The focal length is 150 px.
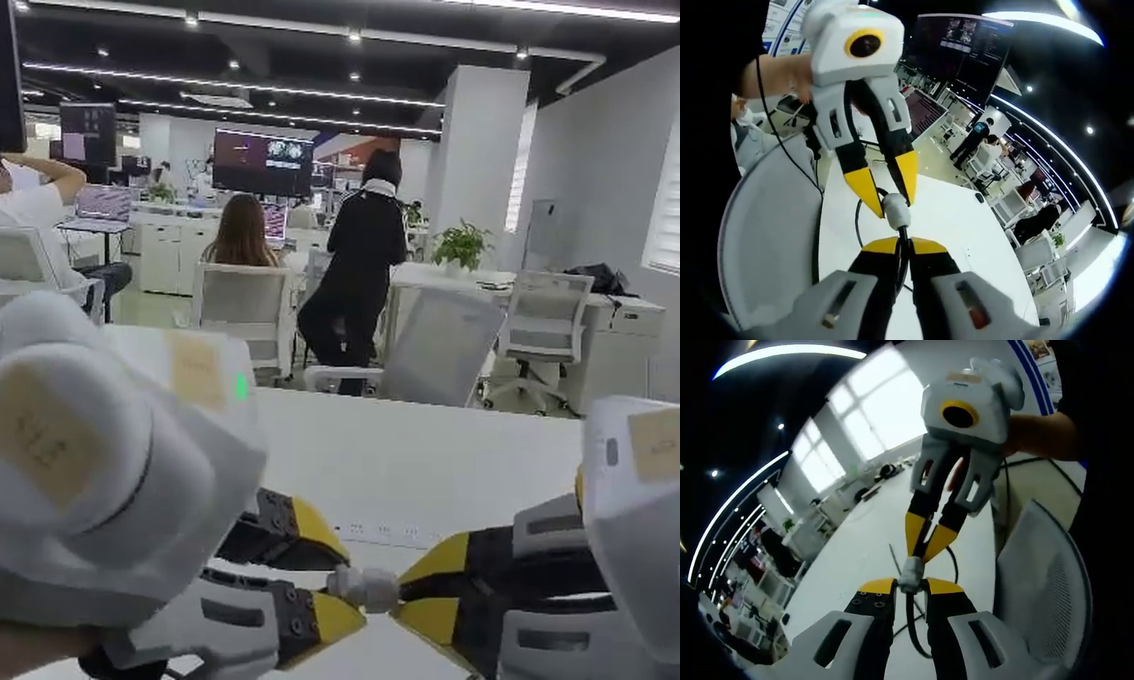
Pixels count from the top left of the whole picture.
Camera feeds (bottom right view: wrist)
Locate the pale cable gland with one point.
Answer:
(912, 571)

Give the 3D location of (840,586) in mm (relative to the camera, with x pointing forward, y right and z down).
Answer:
(604, -333, 364)

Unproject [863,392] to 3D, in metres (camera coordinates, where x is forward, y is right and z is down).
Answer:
(1.775, -0.744, -1.905)

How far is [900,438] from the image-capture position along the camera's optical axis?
221.9cm

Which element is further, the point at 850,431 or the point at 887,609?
the point at 850,431

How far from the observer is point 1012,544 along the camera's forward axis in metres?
0.286

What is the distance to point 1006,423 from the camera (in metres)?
0.078

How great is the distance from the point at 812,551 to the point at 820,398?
8.970 ft

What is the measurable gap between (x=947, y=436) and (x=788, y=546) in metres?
3.112

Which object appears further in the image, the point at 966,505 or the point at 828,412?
the point at 828,412

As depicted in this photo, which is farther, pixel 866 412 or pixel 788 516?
pixel 788 516

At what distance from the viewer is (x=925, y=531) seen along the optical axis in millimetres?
143

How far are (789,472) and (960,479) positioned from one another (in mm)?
5056

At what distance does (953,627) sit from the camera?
0.045m

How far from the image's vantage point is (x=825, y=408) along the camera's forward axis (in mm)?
2023

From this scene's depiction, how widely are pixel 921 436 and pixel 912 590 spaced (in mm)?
2341

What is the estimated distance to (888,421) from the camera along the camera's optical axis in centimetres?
206.7

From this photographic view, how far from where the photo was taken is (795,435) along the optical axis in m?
2.535
